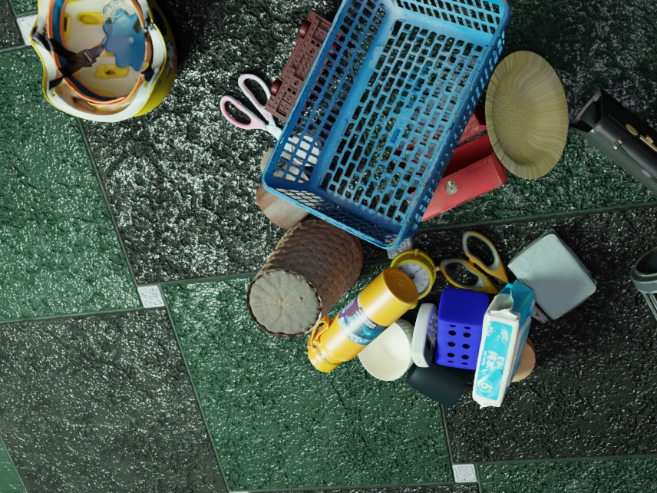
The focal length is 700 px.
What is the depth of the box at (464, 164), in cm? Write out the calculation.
Edge pixels: (479, 108), (425, 221)
Physical size ≈ 19.5 cm
Size in the image = sqrt((479 - 425)^2 + (221 - 108)^2) = 125 px
Depth = focal length * physical size / size in the image = 700 * 19.5 / 125 = 109.2 cm
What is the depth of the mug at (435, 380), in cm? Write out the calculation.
Edge pixels: (413, 364), (462, 395)
Physical size ≈ 10.5 cm
Size in the image = sqrt((462 - 413)^2 + (395 - 364)^2) = 58 px
Depth = focal length * physical size / size in the image = 700 * 10.5 / 58 = 126.7 cm
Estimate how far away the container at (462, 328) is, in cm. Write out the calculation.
Edge pixels: (466, 289), (451, 367)
Physical size ≈ 13.6 cm
Size in the image = sqrt((466 - 451)^2 + (367 - 289)^2) = 79 px
Depth = focal length * physical size / size in the image = 700 * 13.6 / 79 = 120.5 cm
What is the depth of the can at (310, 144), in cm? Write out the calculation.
Edge pixels: (295, 153), (326, 139)
Physical size ≈ 5.4 cm
Size in the image = sqrt((326 - 295)^2 + (153 - 139)^2) = 34 px
Depth = focal length * physical size / size in the image = 700 * 5.4 / 34 = 111.2 cm
